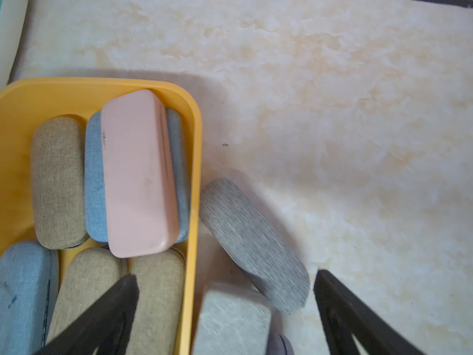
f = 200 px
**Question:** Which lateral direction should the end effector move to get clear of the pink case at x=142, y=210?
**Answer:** Right

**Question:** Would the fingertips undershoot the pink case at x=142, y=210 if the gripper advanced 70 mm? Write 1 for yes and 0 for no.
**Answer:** 1

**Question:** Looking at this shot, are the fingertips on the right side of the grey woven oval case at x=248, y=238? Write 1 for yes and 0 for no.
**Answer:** 0

